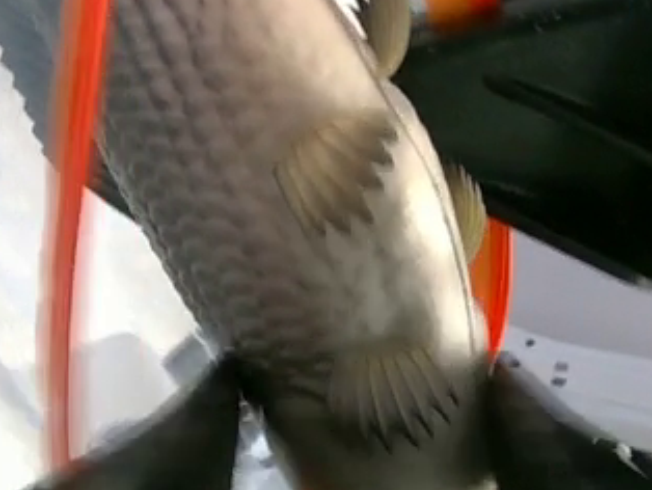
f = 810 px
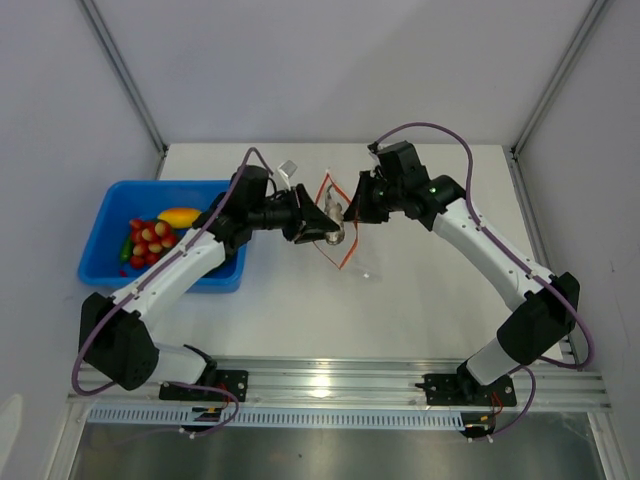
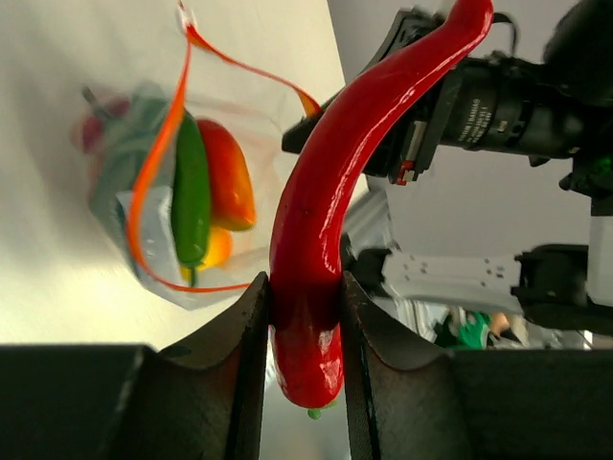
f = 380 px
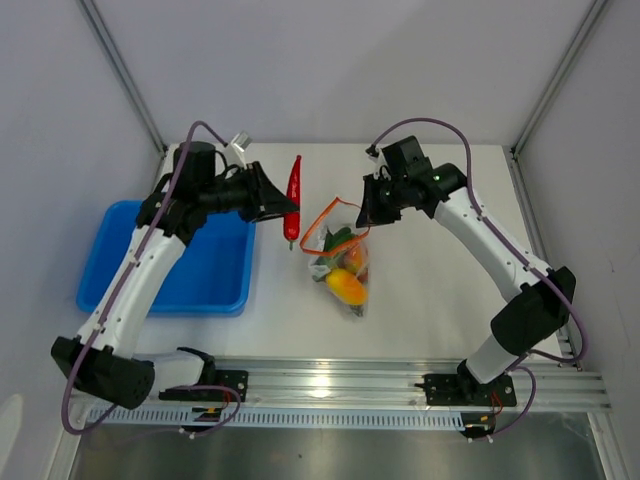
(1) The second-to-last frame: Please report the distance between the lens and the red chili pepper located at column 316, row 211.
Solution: 0.122 metres
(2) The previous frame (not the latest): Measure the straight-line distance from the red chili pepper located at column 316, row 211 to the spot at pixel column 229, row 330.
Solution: 0.050 metres
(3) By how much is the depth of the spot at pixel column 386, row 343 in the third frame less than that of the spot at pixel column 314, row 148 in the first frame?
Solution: 0.033 metres
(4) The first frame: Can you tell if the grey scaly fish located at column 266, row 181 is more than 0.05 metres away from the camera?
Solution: Yes
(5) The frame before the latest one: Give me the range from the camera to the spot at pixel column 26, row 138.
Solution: 0.325 metres
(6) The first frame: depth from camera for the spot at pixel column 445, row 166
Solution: 0.142 metres
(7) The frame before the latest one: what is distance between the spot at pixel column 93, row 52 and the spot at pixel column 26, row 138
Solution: 0.105 metres
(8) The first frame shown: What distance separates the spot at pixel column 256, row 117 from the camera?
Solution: 0.111 metres
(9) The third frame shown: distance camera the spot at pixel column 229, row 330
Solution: 0.088 metres
